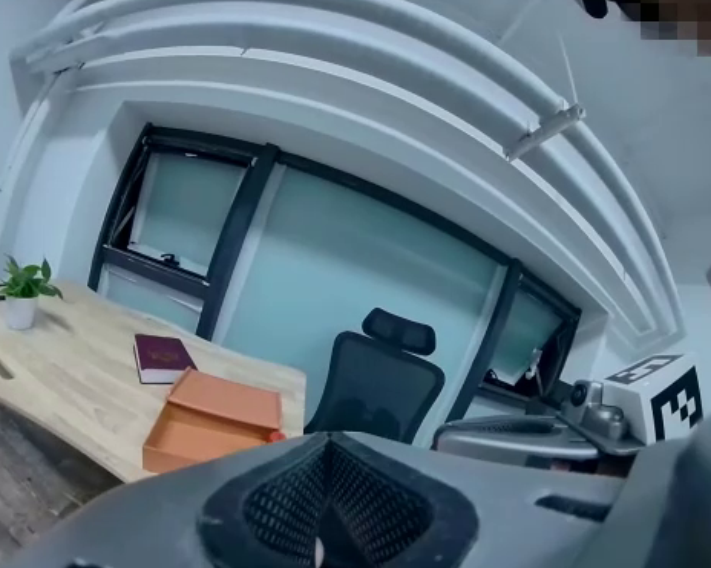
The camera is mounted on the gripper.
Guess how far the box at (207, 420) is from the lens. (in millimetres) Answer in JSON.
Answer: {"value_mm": 356}
